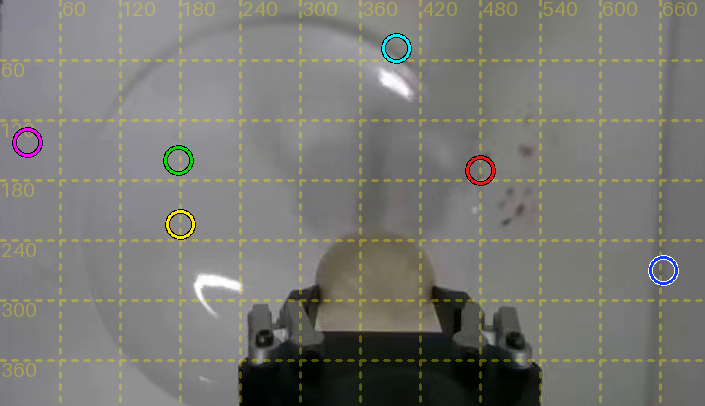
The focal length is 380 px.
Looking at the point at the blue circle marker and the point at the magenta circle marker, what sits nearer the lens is the point at the magenta circle marker.
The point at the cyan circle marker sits 33.6 cm from the camera.
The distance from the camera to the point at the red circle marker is 34.7 cm.
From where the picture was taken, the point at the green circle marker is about 30.4 cm away.
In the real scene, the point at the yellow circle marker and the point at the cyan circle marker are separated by 23.9 cm, point to point.
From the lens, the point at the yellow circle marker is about 30.9 cm away.
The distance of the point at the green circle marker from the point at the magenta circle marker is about 11.7 cm.
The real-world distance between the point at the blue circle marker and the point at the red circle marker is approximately 22.4 cm.
